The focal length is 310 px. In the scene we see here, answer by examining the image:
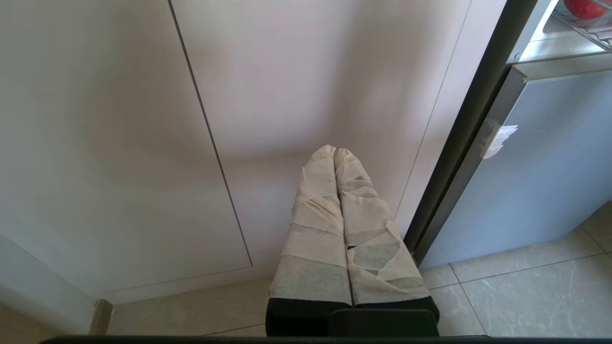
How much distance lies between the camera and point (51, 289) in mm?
807

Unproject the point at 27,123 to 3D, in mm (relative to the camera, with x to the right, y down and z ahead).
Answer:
(-435, -80, 487)

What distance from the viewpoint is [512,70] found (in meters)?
0.58

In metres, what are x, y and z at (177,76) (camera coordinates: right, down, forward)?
(-0.199, -0.153, 0.482)

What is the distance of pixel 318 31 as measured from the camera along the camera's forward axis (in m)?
0.48

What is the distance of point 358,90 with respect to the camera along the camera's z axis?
58.0 centimetres

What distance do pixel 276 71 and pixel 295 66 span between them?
3.3 cm

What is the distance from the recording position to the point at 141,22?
1.362 ft

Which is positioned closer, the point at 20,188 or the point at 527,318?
the point at 20,188

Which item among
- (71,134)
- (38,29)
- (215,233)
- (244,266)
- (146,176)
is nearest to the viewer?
(38,29)

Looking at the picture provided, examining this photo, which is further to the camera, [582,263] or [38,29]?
[582,263]

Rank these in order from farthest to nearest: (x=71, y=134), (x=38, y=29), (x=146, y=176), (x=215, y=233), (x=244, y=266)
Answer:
(x=244, y=266)
(x=215, y=233)
(x=146, y=176)
(x=71, y=134)
(x=38, y=29)

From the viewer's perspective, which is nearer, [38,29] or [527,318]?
[38,29]

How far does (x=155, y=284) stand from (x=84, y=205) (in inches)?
17.91

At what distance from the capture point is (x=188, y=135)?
57.3cm

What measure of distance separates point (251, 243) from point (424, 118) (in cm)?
58.1

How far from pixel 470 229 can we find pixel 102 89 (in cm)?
98.7

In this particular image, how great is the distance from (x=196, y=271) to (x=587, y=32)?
1.10m

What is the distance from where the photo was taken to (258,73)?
510 millimetres

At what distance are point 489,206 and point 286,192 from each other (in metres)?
0.57

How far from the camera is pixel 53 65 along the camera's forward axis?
43.2 centimetres

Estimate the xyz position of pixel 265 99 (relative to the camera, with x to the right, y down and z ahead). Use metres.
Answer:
(-0.071, -0.134, 0.550)

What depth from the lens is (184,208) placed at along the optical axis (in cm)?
73.0
